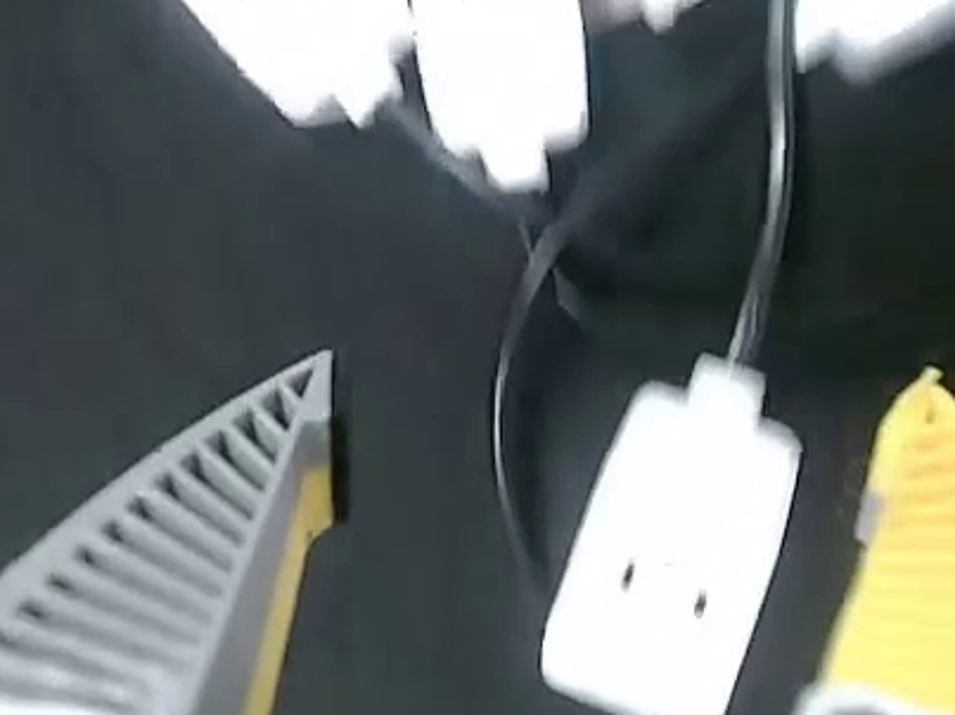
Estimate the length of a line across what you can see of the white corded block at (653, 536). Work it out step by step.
Physical size ≈ 3.0 cm
Opposite edges: (586, 513), (772, 577)
Apparent size = √((772 − 586)² + (577 − 513)²) = 197 px
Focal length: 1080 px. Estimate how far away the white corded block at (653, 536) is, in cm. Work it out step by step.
Depth = focal length × physical size ÷ apparent size = 1080 × 3.0 ÷ 197 = 16.4 cm
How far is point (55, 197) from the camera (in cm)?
21.8
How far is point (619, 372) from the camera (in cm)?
19.7
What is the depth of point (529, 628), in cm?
19.1
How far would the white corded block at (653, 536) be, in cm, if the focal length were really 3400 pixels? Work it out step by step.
Depth = focal length × physical size ÷ apparent size = 3400 × 3.0 ÷ 197 = 51.8 cm
